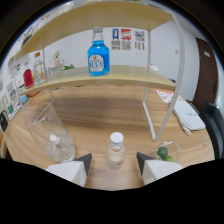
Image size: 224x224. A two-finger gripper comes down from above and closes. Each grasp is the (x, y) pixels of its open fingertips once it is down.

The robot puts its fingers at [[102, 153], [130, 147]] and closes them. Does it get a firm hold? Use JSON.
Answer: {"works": true}

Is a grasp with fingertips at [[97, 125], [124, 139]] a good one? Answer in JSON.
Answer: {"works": false, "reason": "slips"}

